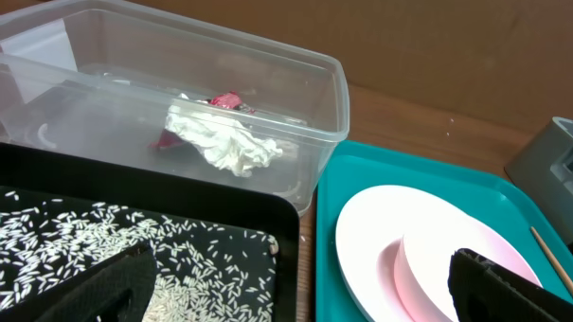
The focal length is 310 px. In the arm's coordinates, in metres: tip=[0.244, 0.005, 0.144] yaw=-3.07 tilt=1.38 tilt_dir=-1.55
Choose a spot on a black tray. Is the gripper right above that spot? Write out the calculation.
Black tray: at (39, 170)
Spot straight below the gripper: below the picture
Offset right in the picture: about -0.186 m
Offset up in the picture: about 0.133 m
Picture right, in the arm's axes = (cos(yaw), sin(yaw)) = (cos(-3.07), sin(-3.07)) = (-0.997, -0.072)
Picture up, in the arm's axes = (-sin(yaw), cos(yaw)) = (0.072, -0.997)
Move = offset right * picture right + offset up * picture up = -0.186 * (-0.997, -0.072) + 0.133 * (0.072, -0.997) = (0.195, -0.119) m
Target = tip + move = (0.244, 0.005) + (0.195, -0.119) = (0.439, -0.114) m
Length of the move = sqrt(0.195^2 + (-0.119)^2) = 0.228 m
Lined up (within 0.02 m)? 0.228 >= 0.02, so no
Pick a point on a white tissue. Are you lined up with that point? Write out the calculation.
White tissue: at (237, 152)
Spot straight below the gripper: below the picture
Offset right in the picture: about -0.035 m
Offset up in the picture: about 0.161 m
Picture right, in the arm's axes = (cos(yaw), sin(yaw)) = (cos(-3.07), sin(-3.07)) = (-0.997, -0.072)
Picture up, in the arm's axes = (-sin(yaw), cos(yaw)) = (0.072, -0.997)
Move = offset right * picture right + offset up * picture up = -0.035 * (-0.997, -0.072) + 0.161 * (0.072, -0.997) = (0.046, -0.158) m
Target = tip + move = (0.244, 0.005) + (0.046, -0.158) = (0.290, -0.153) m
Length of the move = sqrt(0.046^2 + (-0.158)^2) = 0.165 m
Lined up (within 0.02 m)? 0.165 >= 0.02, so no
